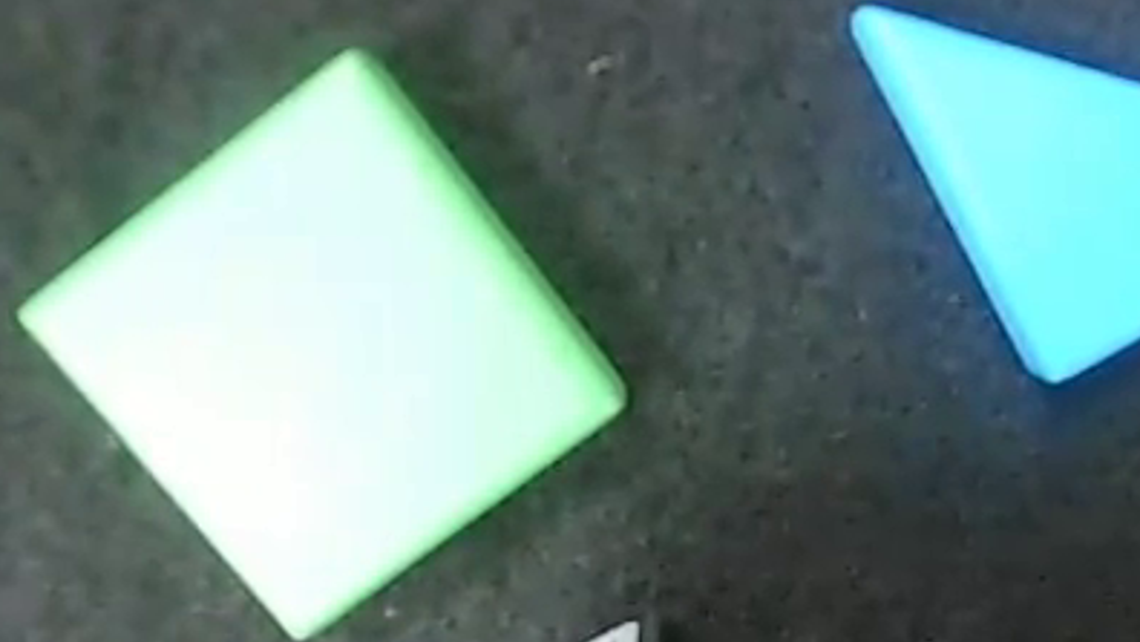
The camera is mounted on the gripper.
The breadth of the green square at (318, 341) is about 36 mm.
The vector from the light blue triangle at (1112, 182) to the green square at (318, 341) has a length of 65 mm.
